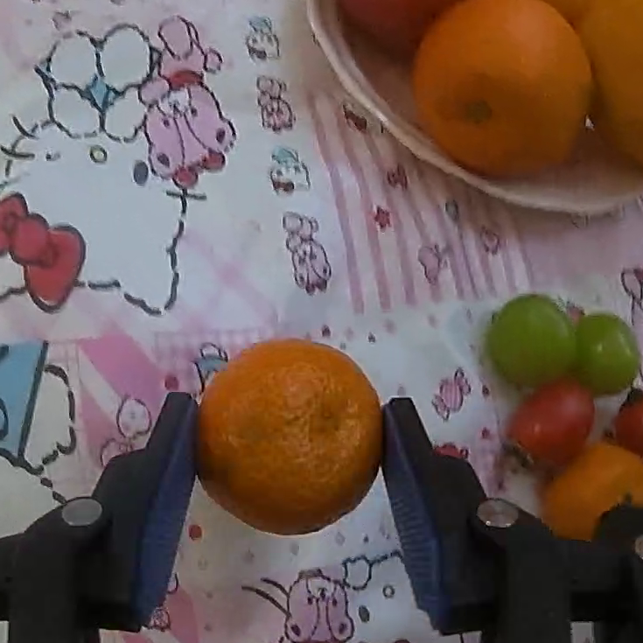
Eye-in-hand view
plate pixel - x=376, y=99
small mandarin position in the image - x=289, y=436
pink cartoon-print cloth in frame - yes
